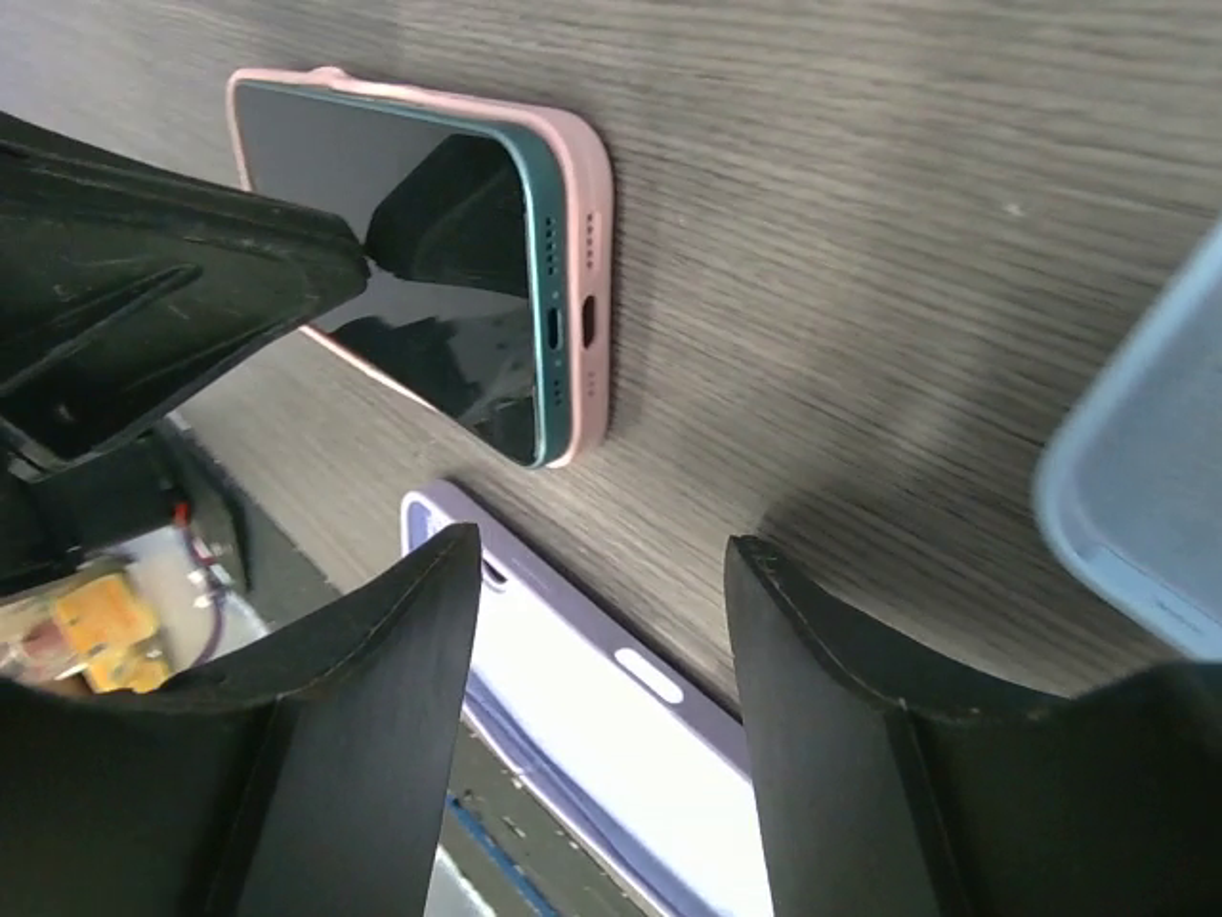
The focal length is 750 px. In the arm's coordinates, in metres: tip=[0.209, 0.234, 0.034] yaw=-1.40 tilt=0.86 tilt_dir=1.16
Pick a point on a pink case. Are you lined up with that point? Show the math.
Pink case: at (579, 151)
Going straight down, the gripper lands at: (671, 509)
Offset right in the image ≈ -0.017 m
Offset up in the image ≈ 0.073 m
Image right, in the arm's axes = (cos(yaw), sin(yaw)) = (cos(-1.40), sin(-1.40)) = (0.170, -0.985)
Image up, in the arm's axes = (-sin(yaw), cos(yaw)) = (0.985, 0.170)
Move = offset right * image right + offset up * image up = -0.017 * (0.170, -0.985) + 0.073 * (0.985, 0.170) = (0.069, 0.029) m
Target = tip + move = (0.209, 0.234) + (0.069, 0.029) = (0.278, 0.263) m
Length of the move = sqrt(0.069^2 + 0.029^2) = 0.075 m
Lined up (within 0.02 m)? 0.075 >= 0.02, so no
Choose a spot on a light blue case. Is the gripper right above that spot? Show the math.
Light blue case: at (1131, 467)
Going straight down, the gripper lands at: (671, 509)
Offset right in the image ≈ 0.079 m
Offset up in the image ≈ 0.040 m
Image right, in the arm's axes = (cos(yaw), sin(yaw)) = (cos(-1.40), sin(-1.40)) = (0.170, -0.985)
Image up, in the arm's axes = (-sin(yaw), cos(yaw)) = (0.985, 0.170)
Move = offset right * image right + offset up * image up = 0.079 * (0.170, -0.985) + 0.040 * (0.985, 0.170) = (0.053, -0.071) m
Target = tip + move = (0.209, 0.234) + (0.053, -0.071) = (0.262, 0.163) m
Length of the move = sqrt(0.053^2 + (-0.071)^2) = 0.089 m
Lined up (within 0.02 m)? 0.089 >= 0.02, so no
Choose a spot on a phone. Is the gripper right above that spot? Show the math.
Phone: at (478, 201)
Going straight down, the gripper lands at: (671, 509)
Offset right in the image ≈ -0.036 m
Offset up in the image ≈ 0.063 m
Image right, in the arm's axes = (cos(yaw), sin(yaw)) = (cos(-1.40), sin(-1.40)) = (0.170, -0.985)
Image up, in the arm's axes = (-sin(yaw), cos(yaw)) = (0.985, 0.170)
Move = offset right * image right + offset up * image up = -0.036 * (0.170, -0.985) + 0.063 * (0.985, 0.170) = (0.056, 0.046) m
Target = tip + move = (0.209, 0.234) + (0.056, 0.046) = (0.265, 0.280) m
Length of the move = sqrt(0.056^2 + 0.046^2) = 0.072 m
Lined up (within 0.02 m)? 0.072 >= 0.02, so no
